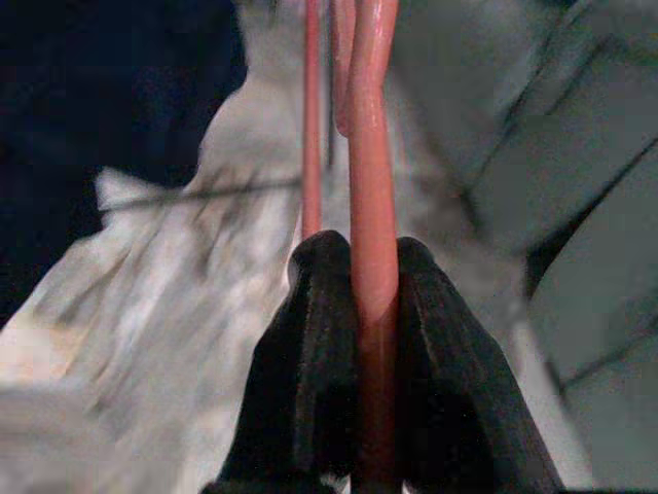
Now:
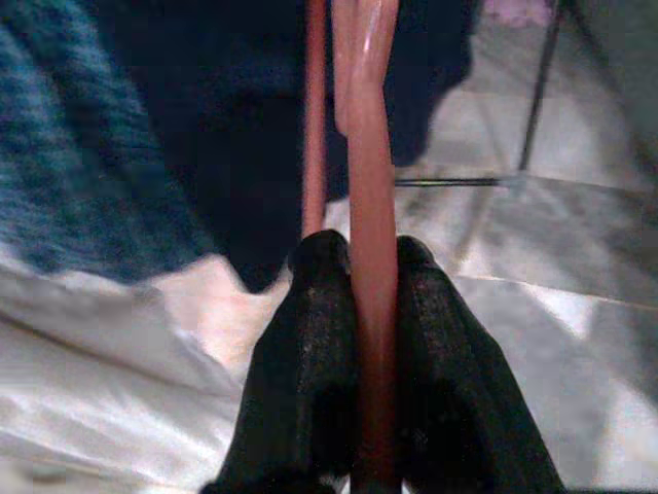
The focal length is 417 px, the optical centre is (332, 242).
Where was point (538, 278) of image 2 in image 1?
hidden
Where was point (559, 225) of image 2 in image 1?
hidden
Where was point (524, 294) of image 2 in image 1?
hidden
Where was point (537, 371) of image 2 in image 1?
hidden
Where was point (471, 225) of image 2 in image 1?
[290, 228]
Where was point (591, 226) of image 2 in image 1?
[398, 216]
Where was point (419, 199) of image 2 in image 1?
[235, 205]
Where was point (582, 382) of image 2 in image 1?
hidden
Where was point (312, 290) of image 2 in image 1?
on the gripper
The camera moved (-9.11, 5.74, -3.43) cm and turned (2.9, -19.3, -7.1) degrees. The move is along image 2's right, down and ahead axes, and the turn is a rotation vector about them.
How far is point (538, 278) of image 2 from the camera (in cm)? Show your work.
Match in image 1: hidden, so can't triangulate
Depth ≈ 81.9 cm
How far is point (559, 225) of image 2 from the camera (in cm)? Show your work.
Match in image 1: hidden, so can't triangulate
Depth ≈ 88.0 cm
